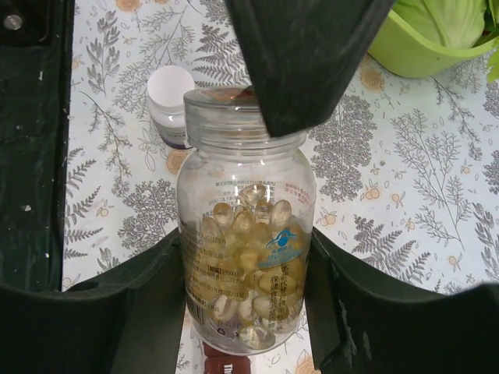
is the pill bottle at pixel (246, 185) thinner than 10 cm across
(yes/no) -> Yes.
Depth-wise, which is further back, the cap at pixel (170, 81) or the pill bottle at pixel (246, 185)? -> cap
Give me a length estimate for the pill bottle at pixel (246, 185). [centimetres] Number only. -> 9.4
Measure the pill bottle at pixel (246, 185) to the cap at pixel (170, 81), straight line. [centimetres] Number only. -> 19.3
